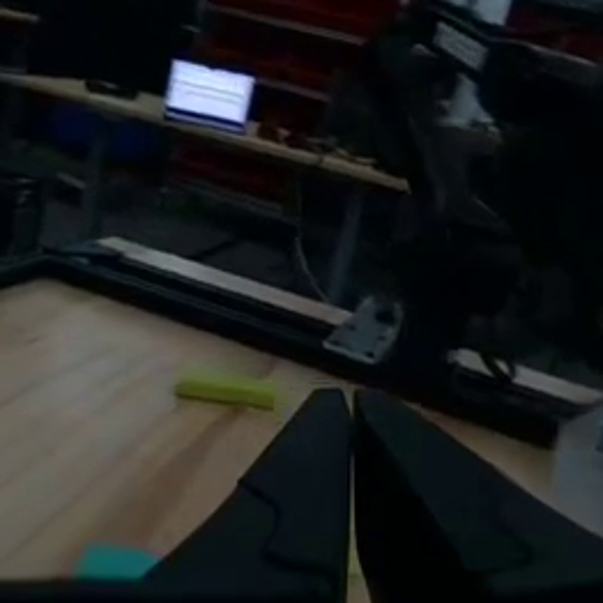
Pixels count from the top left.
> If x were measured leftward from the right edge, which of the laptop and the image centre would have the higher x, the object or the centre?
the object
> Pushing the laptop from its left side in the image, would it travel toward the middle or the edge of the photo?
the middle
